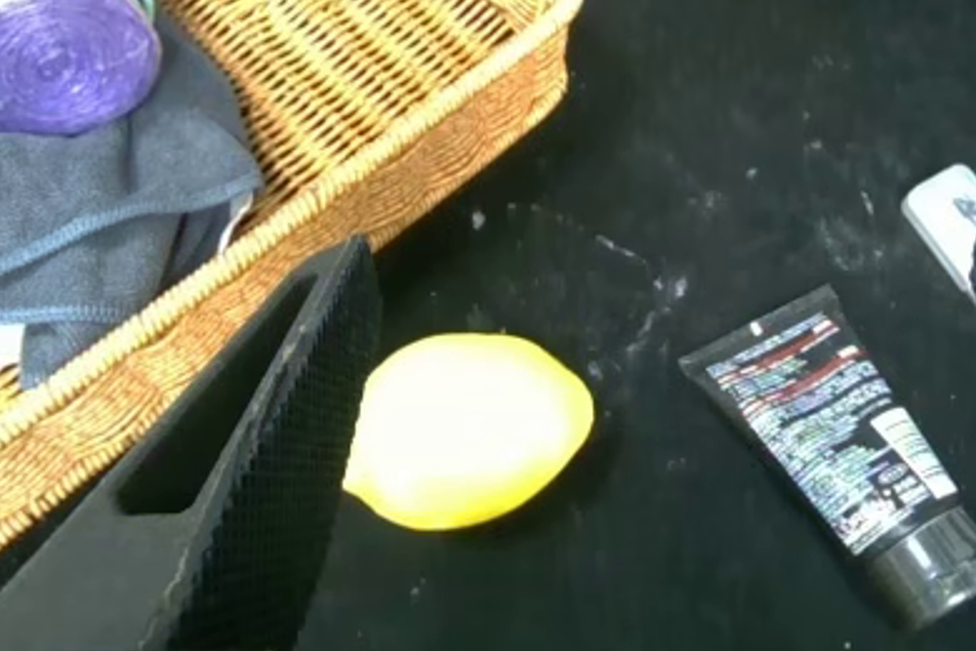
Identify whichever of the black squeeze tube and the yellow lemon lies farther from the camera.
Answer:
The black squeeze tube.
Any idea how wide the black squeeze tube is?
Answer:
Approximately 51 mm.
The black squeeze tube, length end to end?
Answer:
Approximately 128 mm.
